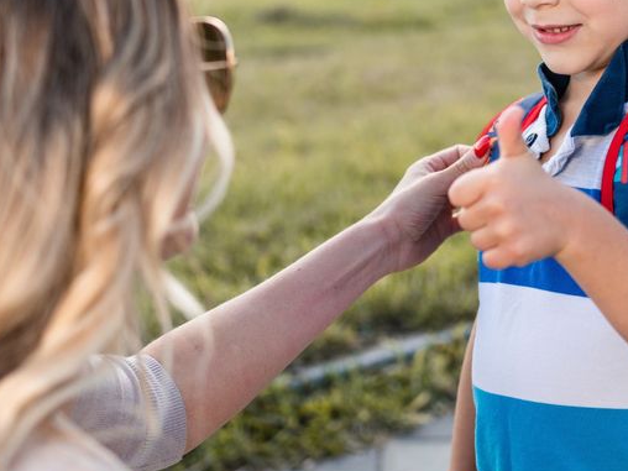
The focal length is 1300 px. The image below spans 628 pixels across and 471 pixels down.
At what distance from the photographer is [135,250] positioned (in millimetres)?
987

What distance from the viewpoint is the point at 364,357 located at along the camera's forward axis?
13.5ft

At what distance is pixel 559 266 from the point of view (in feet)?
4.87

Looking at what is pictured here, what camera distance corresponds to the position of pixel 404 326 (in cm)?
439

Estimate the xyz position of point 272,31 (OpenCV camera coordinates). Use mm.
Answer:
(-357, -1783, 11446)

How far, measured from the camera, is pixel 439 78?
9036mm

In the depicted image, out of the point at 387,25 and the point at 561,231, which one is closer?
the point at 561,231

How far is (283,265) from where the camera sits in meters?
4.74

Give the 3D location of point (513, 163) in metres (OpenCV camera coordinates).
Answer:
(0.18, -0.07, 1.20)

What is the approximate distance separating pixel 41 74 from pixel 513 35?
10.5 metres

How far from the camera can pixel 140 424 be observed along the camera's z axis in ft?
5.09

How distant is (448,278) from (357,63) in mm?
5277

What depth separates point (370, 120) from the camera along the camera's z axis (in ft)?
24.1

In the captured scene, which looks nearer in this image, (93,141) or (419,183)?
(93,141)

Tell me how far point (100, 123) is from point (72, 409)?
1.82 feet

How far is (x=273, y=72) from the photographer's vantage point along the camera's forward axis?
9.40 meters

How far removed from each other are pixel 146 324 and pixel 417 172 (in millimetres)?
2494

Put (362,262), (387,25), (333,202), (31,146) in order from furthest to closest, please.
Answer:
(387,25), (333,202), (362,262), (31,146)

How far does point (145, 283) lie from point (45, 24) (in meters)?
0.21

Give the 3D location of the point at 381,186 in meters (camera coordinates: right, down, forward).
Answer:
(0.30, -0.22, 5.76)

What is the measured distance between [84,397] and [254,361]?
0.29 meters

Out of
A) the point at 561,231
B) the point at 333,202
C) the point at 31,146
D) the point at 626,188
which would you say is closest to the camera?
the point at 31,146

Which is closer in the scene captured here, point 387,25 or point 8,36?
point 8,36
